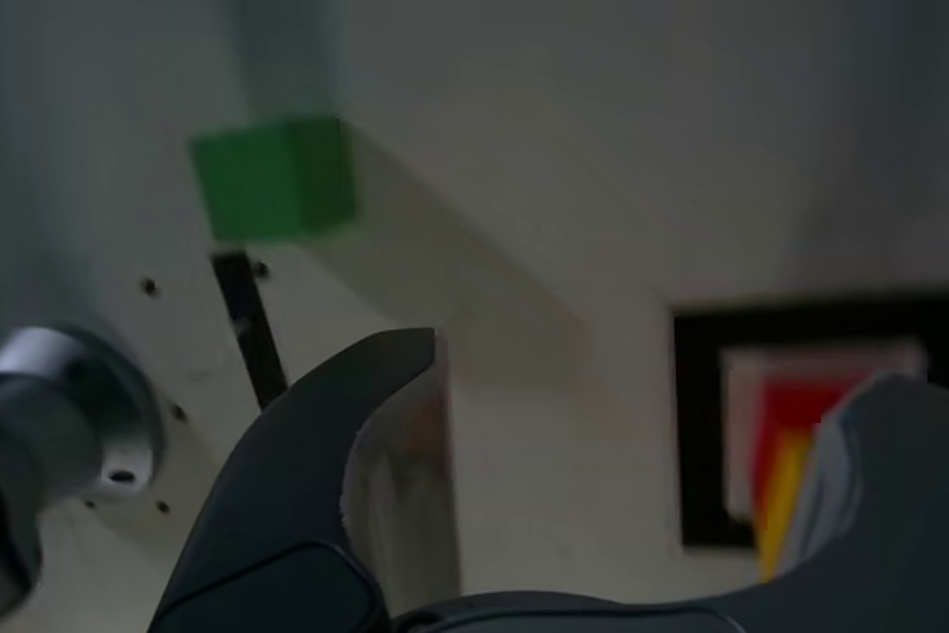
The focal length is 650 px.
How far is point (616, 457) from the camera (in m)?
0.266
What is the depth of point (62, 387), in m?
0.326
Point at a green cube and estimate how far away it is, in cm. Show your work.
Pixel: (275, 180)
Opposite edges: (203, 196), (350, 168)
Span in pixels = sqrt((350 - 203)**2 + (196 - 168)**2) = 150 px
Actual span ~ 5.4 cm
Depth = focal length * actual span / span in pixels = 650 * 5.4 / 150 = 23.4 cm
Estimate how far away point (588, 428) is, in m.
0.265
